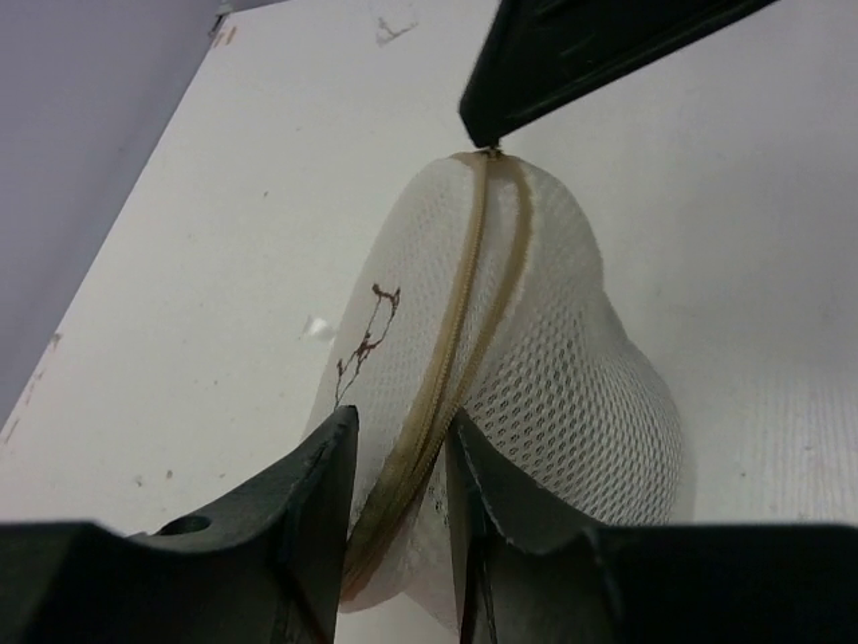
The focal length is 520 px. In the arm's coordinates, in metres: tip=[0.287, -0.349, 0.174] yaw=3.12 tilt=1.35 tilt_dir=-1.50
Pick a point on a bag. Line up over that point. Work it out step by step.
Bag: pixel (480, 311)
Where the gripper would land: (408, 412)
Error right in the picture ≈ 0.027 m
Error up in the picture ≈ 0.021 m
Picture right, in the arm's axes = (cos(yaw), sin(yaw)) = (cos(3.12), sin(3.12)) = (-1.000, 0.022)
Picture up, in the arm's axes = (-sin(yaw), cos(yaw)) = (-0.022, -1.000)
Move = error right × picture right + error up × picture up = 0.027 × (-1.000, 0.022) + 0.021 × (-0.022, -1.000) = (-0.027, -0.020) m
Target = tip + move = (0.287, -0.349) + (-0.027, -0.020) = (0.260, -0.369) m
Distance to move = √((-0.027)² + (-0.020)²) = 0.034 m
Already lined up (within 0.02 m)? 0.034 ≥ 0.02, so no
